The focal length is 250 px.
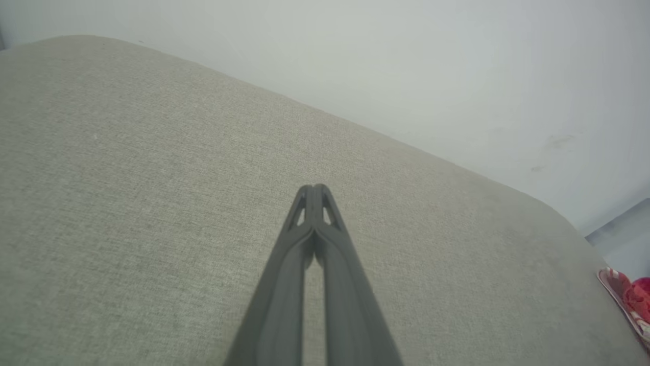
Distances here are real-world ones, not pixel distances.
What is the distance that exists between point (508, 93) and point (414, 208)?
1.671ft

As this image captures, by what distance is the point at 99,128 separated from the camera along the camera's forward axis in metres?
0.23

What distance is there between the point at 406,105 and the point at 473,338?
20.80 inches

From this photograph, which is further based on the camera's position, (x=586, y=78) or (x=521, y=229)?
(x=586, y=78)

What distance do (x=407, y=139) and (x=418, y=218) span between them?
1.400 feet

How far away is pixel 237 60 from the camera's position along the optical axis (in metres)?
0.56

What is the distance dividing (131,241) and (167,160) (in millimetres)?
86

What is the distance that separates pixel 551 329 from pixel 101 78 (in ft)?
1.94

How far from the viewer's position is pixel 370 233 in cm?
26.0

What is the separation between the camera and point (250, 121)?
326 mm

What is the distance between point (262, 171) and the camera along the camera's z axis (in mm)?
264

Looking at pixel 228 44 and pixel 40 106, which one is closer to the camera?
pixel 40 106

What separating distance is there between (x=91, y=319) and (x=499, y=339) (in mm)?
322

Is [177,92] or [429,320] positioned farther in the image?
[177,92]

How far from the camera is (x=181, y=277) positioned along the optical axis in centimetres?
16.7

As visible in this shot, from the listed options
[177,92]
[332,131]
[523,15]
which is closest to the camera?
[177,92]

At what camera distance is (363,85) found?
0.59 metres

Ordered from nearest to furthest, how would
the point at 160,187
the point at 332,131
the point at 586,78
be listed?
the point at 160,187, the point at 332,131, the point at 586,78

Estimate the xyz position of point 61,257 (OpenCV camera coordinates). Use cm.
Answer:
(-16.2, 4.6, 14.6)

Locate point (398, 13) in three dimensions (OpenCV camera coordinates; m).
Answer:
(0.151, -0.350, 0.498)

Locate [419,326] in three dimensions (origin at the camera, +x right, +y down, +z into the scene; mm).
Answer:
(80, 121, 216)

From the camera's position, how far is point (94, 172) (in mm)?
193

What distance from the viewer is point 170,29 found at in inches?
20.42
